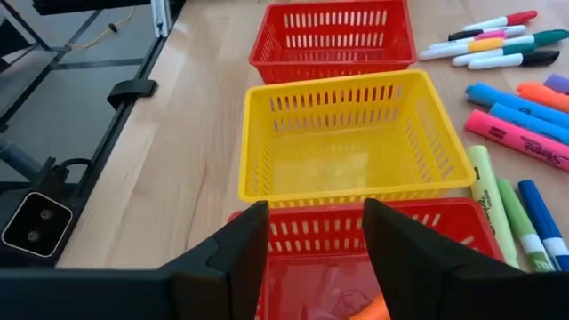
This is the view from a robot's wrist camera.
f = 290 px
Prompt: Is 'go left' good advice for getting the gripper to the orange marker at <534, 92>, judging by the camera view?
Response: No

Prompt: To slide the purple marker at <556, 83> toward the centre of the photo, which side of it should you push on, right or left?
Response: Right

